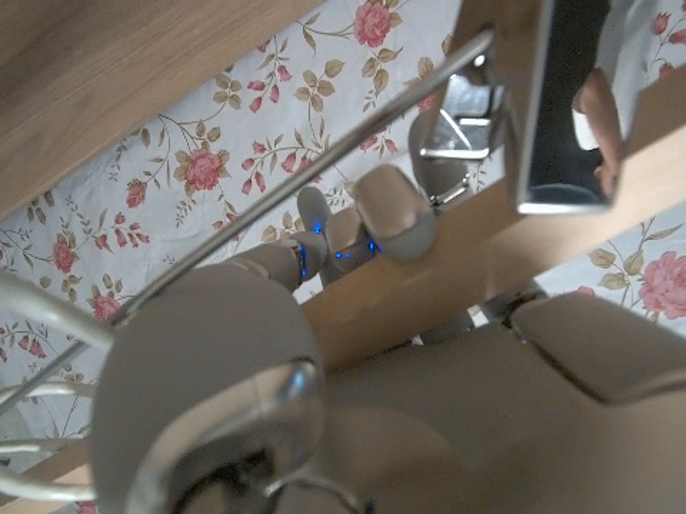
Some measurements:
(1) For this image, is pixel x=192, y=36 less than 30 inches away from the camera? Reply YES or NO.
Solution: YES
(2) Guess how far pixel x=123, y=62 is from the lens. Give it in inches. Number only.
Solution: 14.0
(3) Which has the larger distance to the camera, pixel x=110, y=123 or pixel x=679, y=236?
Solution: pixel x=110, y=123
